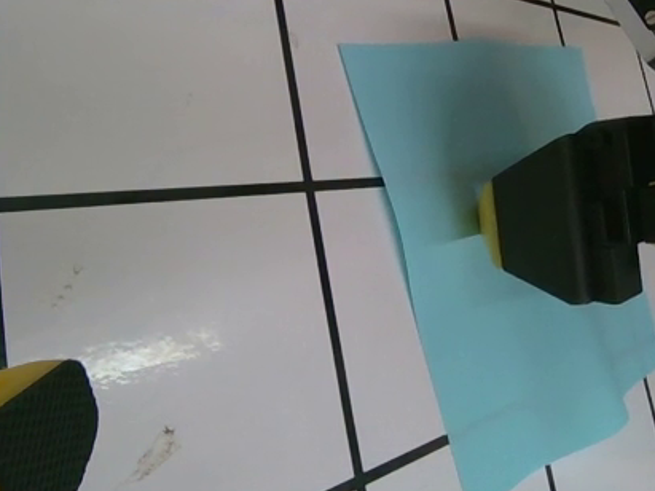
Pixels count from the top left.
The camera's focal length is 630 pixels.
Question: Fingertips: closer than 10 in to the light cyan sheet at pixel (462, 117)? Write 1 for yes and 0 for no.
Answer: 1

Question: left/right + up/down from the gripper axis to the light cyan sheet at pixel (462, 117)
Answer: 1.3 in right, then 1.5 in down

